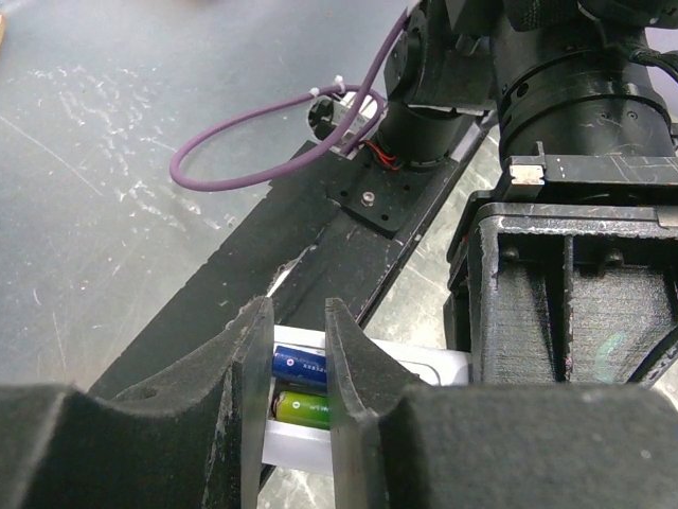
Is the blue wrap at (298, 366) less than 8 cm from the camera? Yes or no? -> no
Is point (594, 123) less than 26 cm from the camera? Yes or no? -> yes
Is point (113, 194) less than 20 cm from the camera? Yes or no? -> no
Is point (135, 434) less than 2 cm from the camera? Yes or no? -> no
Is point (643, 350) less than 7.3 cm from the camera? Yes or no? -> no
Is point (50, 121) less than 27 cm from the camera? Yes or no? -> no
